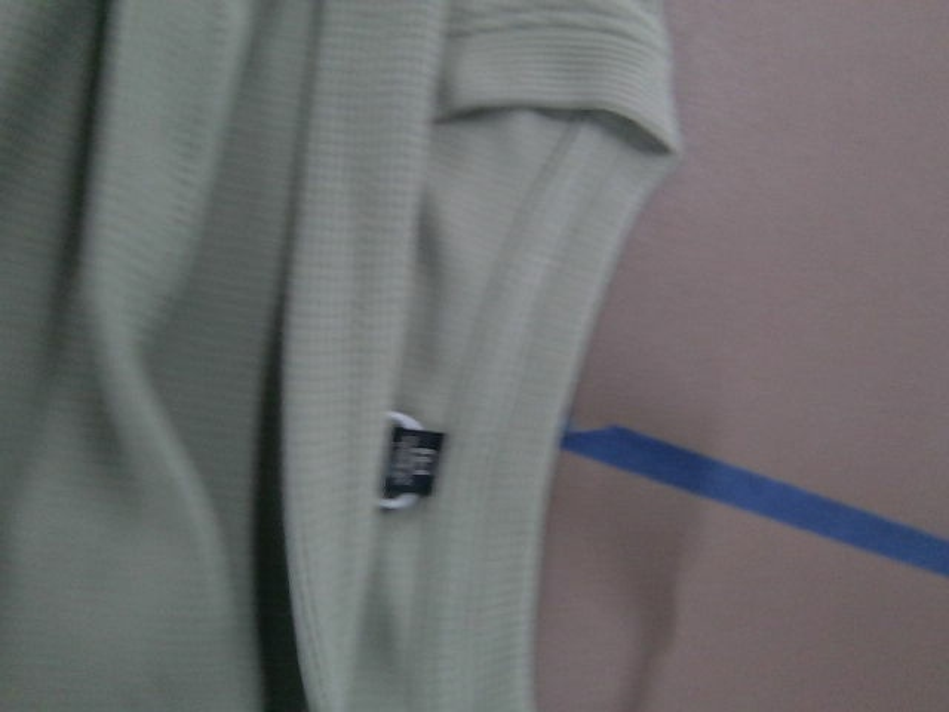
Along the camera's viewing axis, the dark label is 0.15 m out.
